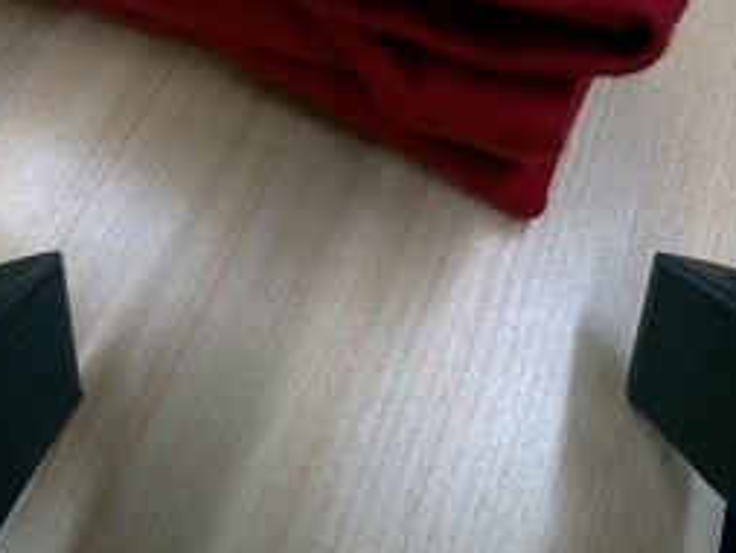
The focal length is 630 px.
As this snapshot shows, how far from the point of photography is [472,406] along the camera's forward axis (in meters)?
0.102

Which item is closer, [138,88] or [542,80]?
[542,80]

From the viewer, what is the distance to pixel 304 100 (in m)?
0.121

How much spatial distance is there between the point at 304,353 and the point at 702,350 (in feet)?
0.182

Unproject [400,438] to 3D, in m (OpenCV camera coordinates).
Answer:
(0.005, 0.025, 0.099)

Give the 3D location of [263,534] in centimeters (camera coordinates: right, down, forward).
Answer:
(-1.5, 3.8, 9.1)

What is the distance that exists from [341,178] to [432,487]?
0.180 feet

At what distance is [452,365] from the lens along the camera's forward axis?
10.4cm

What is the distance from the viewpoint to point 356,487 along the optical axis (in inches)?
3.76

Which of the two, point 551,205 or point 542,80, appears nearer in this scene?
point 542,80

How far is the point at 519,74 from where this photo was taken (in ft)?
0.275

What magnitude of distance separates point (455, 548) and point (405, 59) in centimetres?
7.1

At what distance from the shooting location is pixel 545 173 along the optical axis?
0.111 meters

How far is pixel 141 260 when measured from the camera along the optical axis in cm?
10.5

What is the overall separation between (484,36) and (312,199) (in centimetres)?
4.4

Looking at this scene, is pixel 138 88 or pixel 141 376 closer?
pixel 141 376

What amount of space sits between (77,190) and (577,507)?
0.098 m

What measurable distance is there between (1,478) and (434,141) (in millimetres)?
84

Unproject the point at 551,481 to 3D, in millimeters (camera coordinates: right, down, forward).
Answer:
(28, 31, 99)

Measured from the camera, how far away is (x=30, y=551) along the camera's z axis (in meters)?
0.086

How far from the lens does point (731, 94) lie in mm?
132
